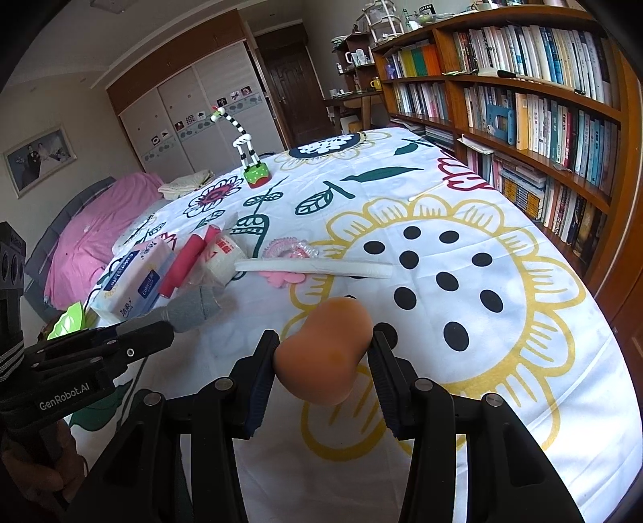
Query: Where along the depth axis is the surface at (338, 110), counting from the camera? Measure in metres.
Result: 2.409
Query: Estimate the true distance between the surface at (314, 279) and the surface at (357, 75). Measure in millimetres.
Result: 2411
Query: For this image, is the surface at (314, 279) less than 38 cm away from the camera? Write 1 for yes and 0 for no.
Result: 1
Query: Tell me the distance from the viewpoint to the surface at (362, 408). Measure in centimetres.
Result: 12.5
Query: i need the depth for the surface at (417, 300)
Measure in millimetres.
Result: 164
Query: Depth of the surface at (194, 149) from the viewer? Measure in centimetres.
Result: 306.8
